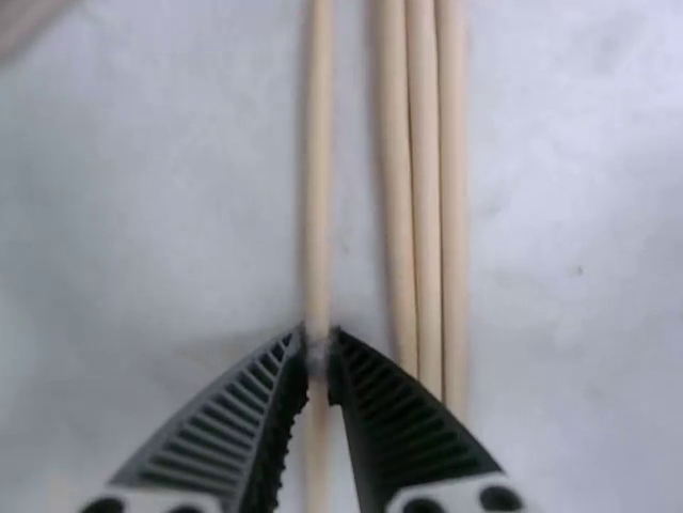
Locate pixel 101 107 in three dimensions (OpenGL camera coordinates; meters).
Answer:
(-0.059, 0.037, -0.118)

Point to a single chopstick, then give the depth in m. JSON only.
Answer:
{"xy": [318, 160], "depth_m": 0.119}

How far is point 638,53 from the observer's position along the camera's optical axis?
0.111 meters

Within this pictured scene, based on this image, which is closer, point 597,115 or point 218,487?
point 218,487

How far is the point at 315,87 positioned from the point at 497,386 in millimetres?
94

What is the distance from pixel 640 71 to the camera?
0.369ft

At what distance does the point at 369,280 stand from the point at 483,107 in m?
0.052

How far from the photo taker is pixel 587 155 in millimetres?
118

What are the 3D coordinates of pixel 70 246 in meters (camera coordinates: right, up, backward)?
(-0.073, 0.003, -0.130)

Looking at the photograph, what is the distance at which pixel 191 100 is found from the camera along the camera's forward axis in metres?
0.116

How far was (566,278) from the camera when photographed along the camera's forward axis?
4.91 inches

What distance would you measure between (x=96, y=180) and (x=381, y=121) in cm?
7.4

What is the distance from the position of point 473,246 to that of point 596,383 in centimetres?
5.3

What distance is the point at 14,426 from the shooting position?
150mm

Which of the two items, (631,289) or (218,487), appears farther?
(631,289)

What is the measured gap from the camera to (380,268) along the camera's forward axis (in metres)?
0.129

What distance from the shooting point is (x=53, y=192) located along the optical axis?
0.125m
